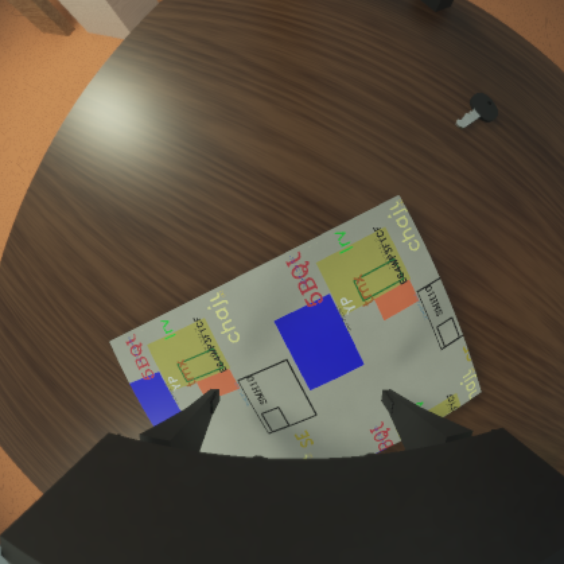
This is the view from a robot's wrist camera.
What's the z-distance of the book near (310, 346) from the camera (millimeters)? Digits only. 173
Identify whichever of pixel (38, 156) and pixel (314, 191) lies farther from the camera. pixel (38, 156)
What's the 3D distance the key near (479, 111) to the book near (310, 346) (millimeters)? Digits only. 214
